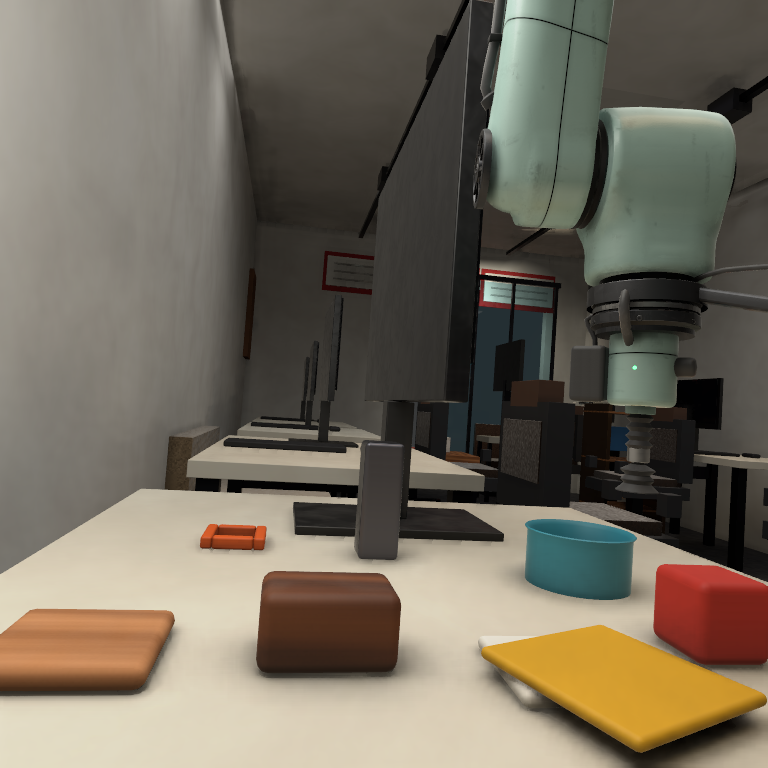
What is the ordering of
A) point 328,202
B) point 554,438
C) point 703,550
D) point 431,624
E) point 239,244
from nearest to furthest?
point 431,624
point 554,438
point 703,550
point 239,244
point 328,202

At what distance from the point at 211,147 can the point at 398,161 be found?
8.220 feet

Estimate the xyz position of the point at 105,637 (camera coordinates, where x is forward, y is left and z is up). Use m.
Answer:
(0.368, 0.174, -0.158)

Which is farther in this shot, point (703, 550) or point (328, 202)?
point (328, 202)

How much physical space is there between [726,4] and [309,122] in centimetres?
269.7

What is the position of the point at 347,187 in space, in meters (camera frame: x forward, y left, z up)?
(5.650, 0.350, 1.885)

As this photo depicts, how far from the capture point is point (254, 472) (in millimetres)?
1541

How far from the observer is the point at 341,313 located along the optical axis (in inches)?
86.75

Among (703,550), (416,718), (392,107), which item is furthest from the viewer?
(703,550)

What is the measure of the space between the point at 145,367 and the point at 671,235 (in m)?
1.967

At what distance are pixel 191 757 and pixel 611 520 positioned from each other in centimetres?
203.7

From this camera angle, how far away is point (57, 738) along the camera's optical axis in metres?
0.283

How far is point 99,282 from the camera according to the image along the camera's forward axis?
1.490 m

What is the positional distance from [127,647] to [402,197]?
0.722 metres

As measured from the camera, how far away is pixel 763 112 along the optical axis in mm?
3818

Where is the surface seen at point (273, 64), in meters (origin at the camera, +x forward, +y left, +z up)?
(3.666, 0.688, 1.989)

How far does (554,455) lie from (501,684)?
5.696ft

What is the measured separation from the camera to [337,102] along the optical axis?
4072mm

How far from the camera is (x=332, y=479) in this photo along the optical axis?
1574mm

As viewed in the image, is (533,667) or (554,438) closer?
(533,667)

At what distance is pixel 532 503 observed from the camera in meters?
2.099

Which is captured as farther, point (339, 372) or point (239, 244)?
point (339, 372)

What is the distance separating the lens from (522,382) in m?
2.271
